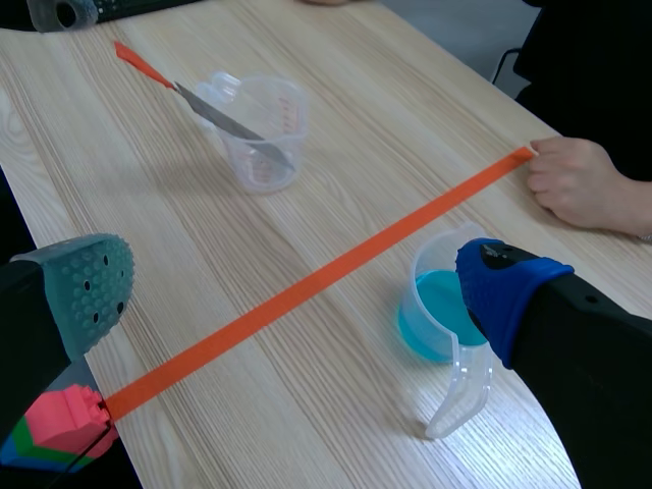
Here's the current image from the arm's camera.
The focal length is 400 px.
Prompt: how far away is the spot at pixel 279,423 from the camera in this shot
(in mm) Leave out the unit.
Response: 314

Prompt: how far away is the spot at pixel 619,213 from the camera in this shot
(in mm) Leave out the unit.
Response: 416

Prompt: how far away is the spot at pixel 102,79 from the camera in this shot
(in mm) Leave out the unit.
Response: 506

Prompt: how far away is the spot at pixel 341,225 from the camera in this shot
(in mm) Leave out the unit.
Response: 421

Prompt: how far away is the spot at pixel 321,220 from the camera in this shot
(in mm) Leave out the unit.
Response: 422

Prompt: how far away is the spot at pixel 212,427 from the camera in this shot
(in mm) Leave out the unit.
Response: 308

